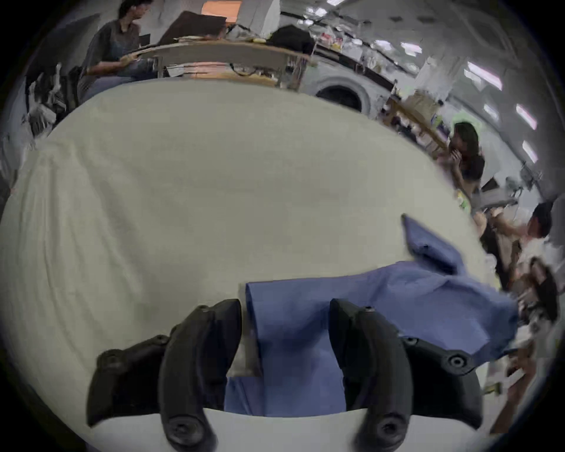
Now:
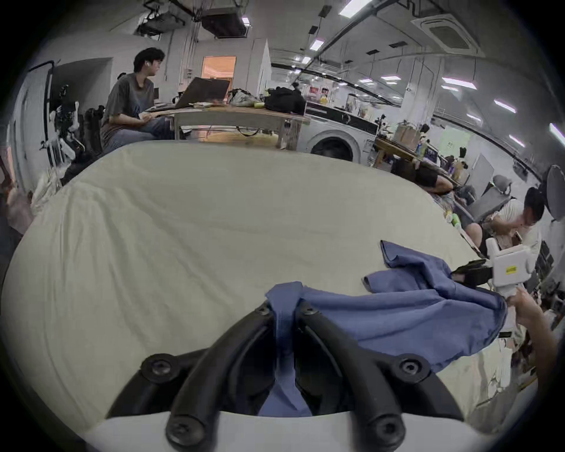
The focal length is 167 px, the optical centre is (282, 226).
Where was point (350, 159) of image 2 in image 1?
[359, 110]
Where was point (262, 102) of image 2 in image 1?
[263, 39]
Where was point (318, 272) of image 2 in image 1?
[316, 261]
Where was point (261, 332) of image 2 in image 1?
on the gripper
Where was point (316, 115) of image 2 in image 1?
[326, 58]
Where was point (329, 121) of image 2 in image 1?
[340, 67]
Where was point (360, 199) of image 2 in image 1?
[374, 155]
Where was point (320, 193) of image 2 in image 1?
[324, 137]
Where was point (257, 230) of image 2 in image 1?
[223, 181]
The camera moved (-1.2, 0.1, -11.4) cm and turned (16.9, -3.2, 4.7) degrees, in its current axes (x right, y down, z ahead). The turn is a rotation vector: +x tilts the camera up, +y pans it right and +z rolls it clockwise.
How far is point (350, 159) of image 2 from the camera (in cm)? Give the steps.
Match in image 1: (359, 110)
Lens distortion: too large to triangulate
Estimated depth ≈ 118.8 cm
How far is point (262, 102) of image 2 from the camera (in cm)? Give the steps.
Match in image 1: (263, 39)
Lens distortion: too large to triangulate
Estimated depth ≈ 93.1 cm
